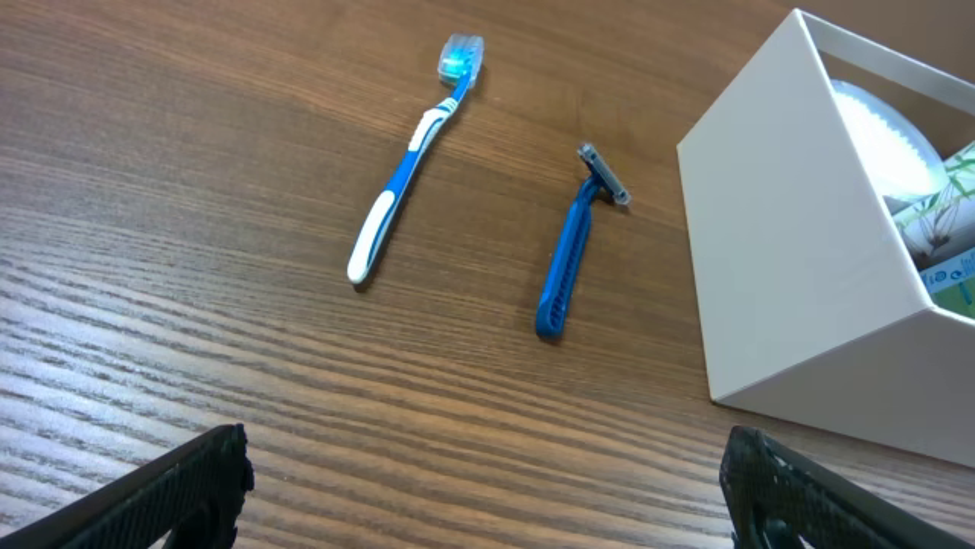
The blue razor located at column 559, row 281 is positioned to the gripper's right.
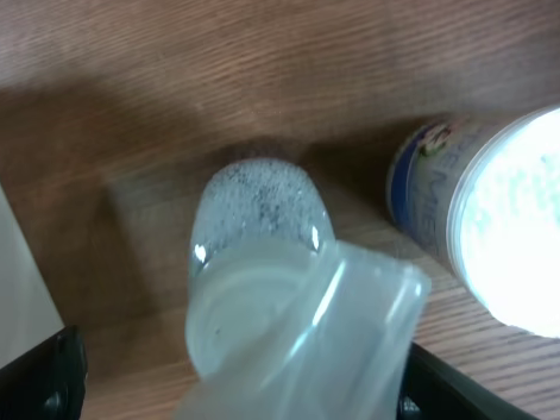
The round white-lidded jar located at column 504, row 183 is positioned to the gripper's right.
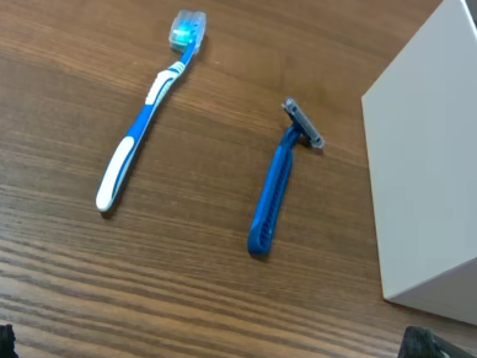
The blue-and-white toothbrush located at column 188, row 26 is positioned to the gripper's left.
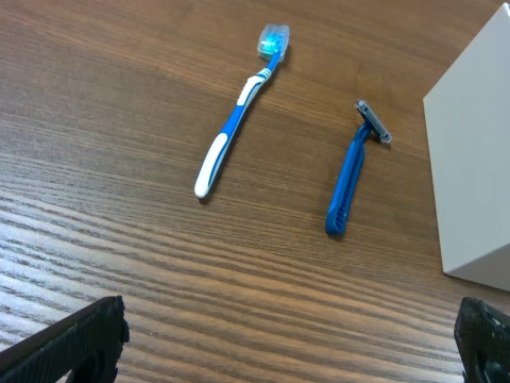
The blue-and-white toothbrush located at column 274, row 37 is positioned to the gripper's left.
